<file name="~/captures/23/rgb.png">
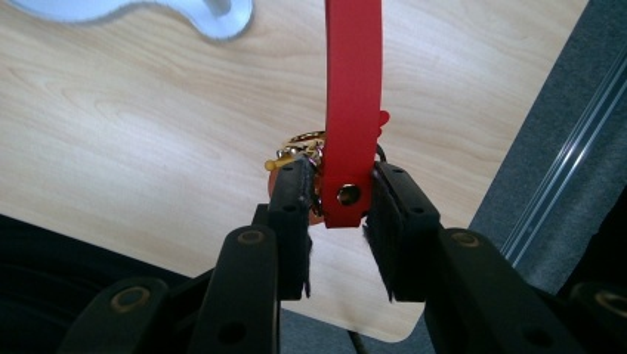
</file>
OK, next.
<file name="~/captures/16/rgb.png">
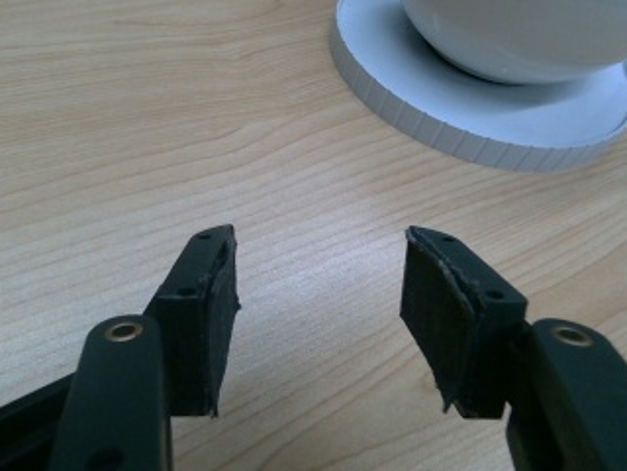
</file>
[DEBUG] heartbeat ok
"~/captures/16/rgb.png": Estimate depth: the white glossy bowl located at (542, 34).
17.4 centimeters.
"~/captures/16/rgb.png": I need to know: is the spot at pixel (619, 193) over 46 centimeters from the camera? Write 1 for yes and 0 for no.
0
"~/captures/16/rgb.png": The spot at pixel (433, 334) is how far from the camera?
9.0 centimeters.
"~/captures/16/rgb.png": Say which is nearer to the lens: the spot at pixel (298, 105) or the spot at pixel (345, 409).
The spot at pixel (345, 409).
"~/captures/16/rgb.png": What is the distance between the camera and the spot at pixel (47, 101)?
17.4 centimeters.
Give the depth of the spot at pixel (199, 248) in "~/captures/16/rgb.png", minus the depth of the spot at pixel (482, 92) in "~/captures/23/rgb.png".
-23.9 centimeters.
